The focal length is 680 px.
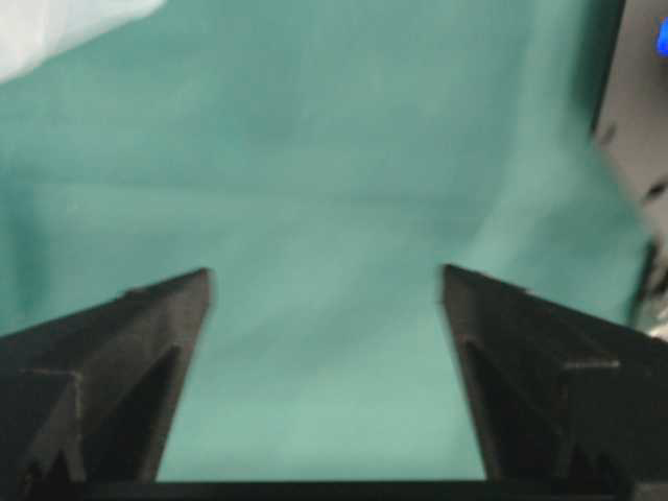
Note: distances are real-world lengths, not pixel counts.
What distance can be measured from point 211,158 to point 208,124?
0.018 meters

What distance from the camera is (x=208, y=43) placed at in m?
0.329

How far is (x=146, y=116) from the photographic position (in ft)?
1.126

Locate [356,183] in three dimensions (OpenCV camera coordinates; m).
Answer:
(0.014, -0.040, 0.359)

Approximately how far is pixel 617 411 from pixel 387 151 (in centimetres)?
28.1

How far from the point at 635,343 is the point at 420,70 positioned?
258mm

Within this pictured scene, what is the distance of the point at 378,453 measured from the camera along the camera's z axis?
433 millimetres

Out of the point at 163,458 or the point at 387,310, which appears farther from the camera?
the point at 163,458

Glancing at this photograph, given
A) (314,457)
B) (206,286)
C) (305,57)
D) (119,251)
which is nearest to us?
(206,286)

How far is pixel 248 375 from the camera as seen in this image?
409 mm

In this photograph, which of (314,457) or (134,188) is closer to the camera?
(134,188)

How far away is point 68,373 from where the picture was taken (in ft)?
0.299

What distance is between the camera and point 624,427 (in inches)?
3.12

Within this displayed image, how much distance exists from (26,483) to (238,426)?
0.356m

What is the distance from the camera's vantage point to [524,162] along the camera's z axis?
1.158 ft

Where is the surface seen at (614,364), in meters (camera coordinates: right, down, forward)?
(0.039, 0.014, 0.092)

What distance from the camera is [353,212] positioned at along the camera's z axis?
1.198 feet

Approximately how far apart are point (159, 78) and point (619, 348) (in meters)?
0.288

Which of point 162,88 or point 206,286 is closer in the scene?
point 206,286

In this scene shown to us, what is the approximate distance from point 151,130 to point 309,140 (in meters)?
0.081

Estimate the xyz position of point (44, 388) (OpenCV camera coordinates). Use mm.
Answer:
(-37, 17, 87)

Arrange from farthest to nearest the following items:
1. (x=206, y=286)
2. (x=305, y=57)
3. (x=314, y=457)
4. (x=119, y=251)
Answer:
1. (x=314, y=457)
2. (x=119, y=251)
3. (x=305, y=57)
4. (x=206, y=286)

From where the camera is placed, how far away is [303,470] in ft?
1.440
